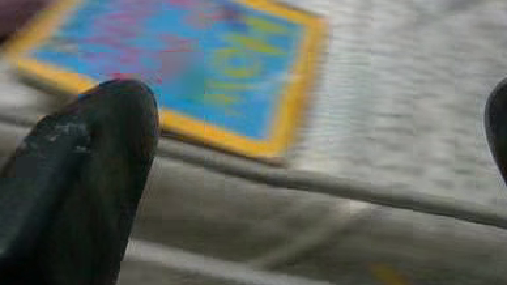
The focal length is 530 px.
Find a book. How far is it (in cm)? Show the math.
Position in the image: (225, 54)
Opposite edges: (52, 1), (306, 98)
Apparent size = sqrt((306 - 52)**2 + (98 - 1)**2) = 272 px
Actual size ~ 19.6 cm
Distance from the camera = focal length * actual size / apparent size = 530 * 19.6 / 272 = 38.2 cm
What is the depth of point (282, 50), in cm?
41.4
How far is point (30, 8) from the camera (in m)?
0.382
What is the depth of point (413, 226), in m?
0.329
